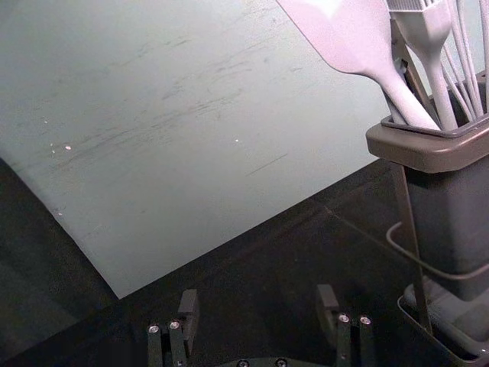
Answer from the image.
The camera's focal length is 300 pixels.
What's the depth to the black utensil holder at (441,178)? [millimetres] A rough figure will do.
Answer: About 202 mm.
